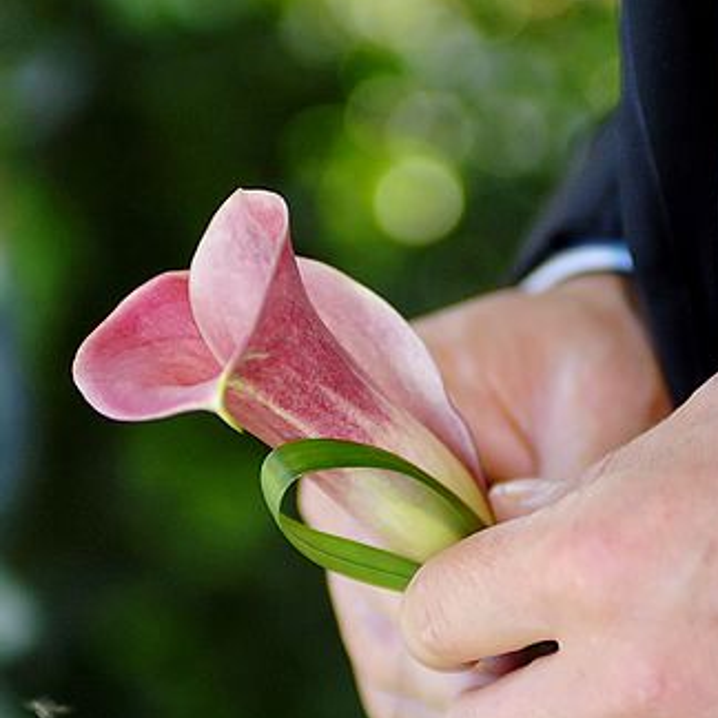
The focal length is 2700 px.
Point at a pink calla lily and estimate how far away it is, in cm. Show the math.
Location: (291, 368)
Edges: (145, 284), (490, 515)
Span in pixels = sqrt((490 - 145)^2 + (515 - 284)^2) = 415 px
Actual span ≈ 7.8 cm
Depth = focal length * actual span / span in pixels = 2700 * 7.8 / 415 = 50.7 cm
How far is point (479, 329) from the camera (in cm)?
68.0
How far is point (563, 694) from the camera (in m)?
0.498
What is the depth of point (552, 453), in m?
0.671
